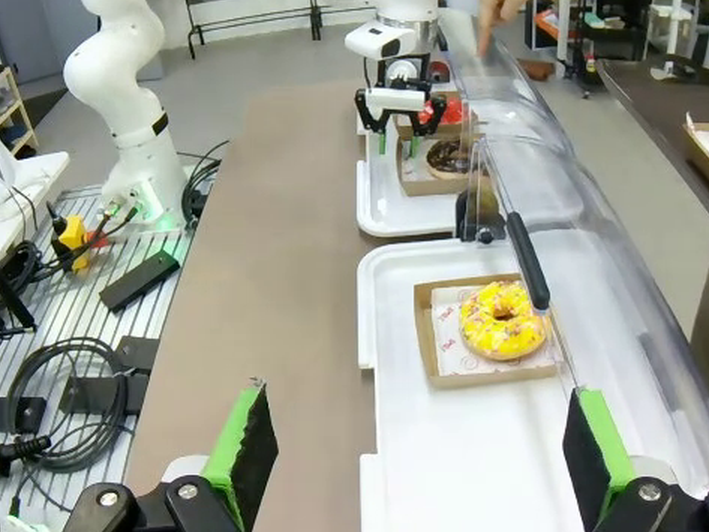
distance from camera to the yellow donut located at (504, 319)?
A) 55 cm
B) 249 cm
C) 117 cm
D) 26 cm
A

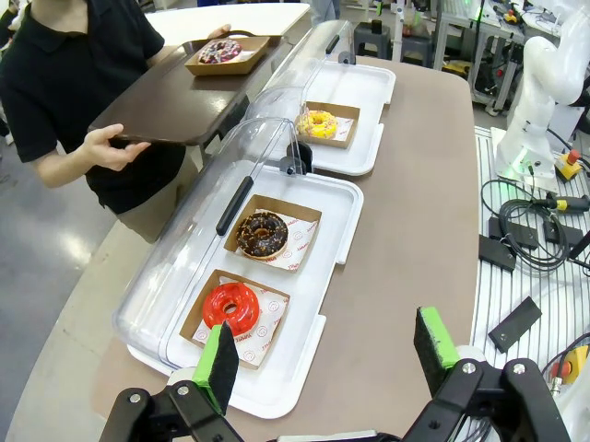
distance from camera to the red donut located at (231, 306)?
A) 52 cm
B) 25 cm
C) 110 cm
A

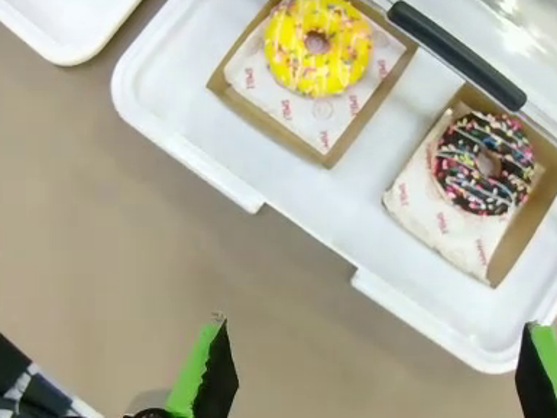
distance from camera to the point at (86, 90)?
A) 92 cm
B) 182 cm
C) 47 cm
C

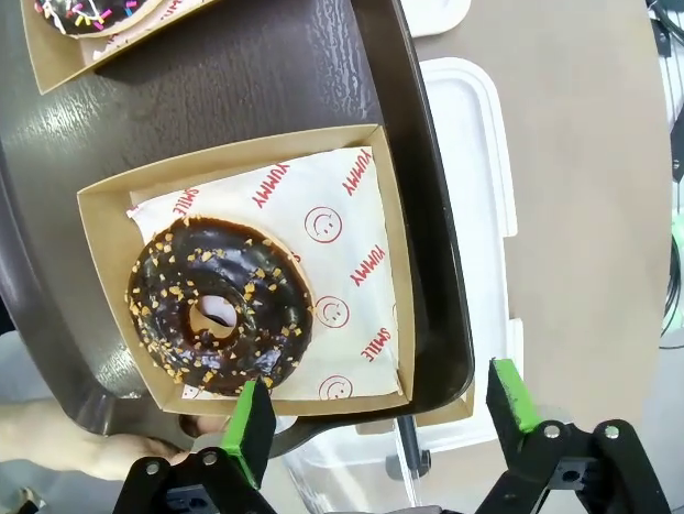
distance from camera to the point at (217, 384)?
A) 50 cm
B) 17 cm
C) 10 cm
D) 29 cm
B

